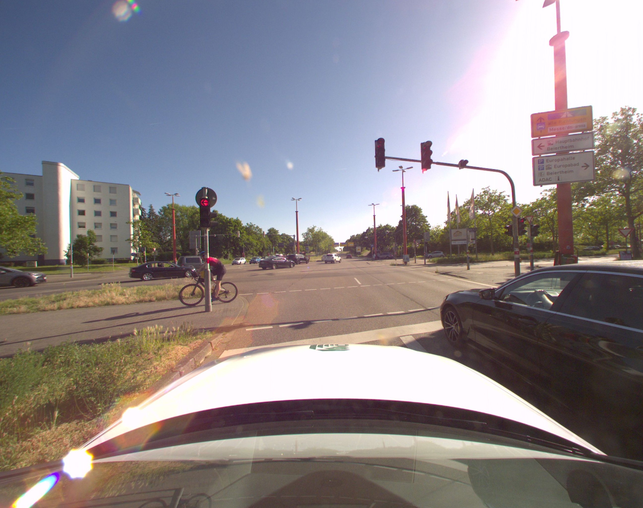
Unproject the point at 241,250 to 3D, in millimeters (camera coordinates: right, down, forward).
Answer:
(-27758, -613, 78981)

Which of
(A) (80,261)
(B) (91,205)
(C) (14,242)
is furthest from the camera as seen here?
(B) (91,205)

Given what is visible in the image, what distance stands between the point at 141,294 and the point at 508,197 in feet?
136

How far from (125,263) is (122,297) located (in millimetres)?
54068

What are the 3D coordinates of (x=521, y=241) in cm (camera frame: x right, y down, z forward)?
(6053, -334, 7435)

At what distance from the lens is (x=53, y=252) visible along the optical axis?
47.5 m

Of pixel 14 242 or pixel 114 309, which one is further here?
pixel 14 242

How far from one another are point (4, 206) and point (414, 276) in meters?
57.2

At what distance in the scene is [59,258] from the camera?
48.0 m

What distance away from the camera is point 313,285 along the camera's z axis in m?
12.0

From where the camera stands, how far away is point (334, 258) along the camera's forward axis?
1555 inches

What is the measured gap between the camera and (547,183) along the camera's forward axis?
9.62m

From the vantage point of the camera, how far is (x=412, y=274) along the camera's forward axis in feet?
54.8

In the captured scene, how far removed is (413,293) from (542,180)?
687cm

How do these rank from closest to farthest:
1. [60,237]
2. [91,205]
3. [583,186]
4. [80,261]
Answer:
[583,186] < [80,261] < [60,237] < [91,205]

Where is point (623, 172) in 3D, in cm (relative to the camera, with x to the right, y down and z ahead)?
(2586, -686, 2093)

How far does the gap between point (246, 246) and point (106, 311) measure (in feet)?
231

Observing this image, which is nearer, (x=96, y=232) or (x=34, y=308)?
(x=34, y=308)

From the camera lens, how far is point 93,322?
607cm

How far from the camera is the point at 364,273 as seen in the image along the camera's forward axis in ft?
60.8

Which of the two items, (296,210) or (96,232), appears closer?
(296,210)

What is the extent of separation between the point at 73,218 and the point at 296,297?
227 ft

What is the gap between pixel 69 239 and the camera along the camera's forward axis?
167ft
